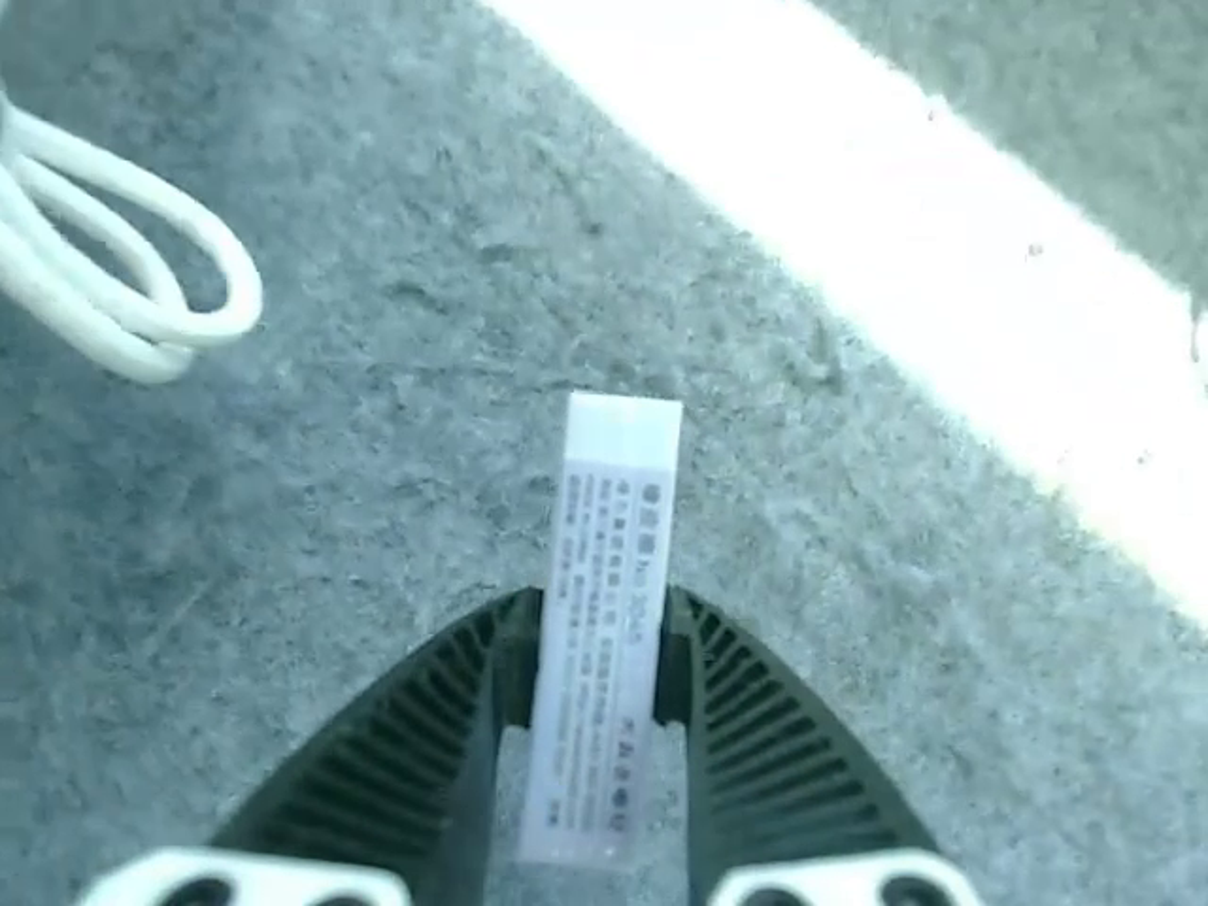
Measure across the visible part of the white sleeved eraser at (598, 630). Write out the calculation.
Physical size ≈ 1.7 cm
Edges: (542, 625), (660, 637)
Size in the image = √((660 − 542)² + (637 − 625)²) = 119 px
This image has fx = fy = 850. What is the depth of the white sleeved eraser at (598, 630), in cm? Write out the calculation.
Distance from the camera = focal length × physical size ÷ size in the image = 850 × 1.7 ÷ 119 = 12.1 cm
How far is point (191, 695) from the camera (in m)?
0.179
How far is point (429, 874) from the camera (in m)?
0.077
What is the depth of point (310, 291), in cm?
19.2
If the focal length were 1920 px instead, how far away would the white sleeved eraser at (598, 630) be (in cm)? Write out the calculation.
Distance from the camera = focal length × physical size ÷ size in the image = 1920 × 1.7 ÷ 119 = 27.4 cm
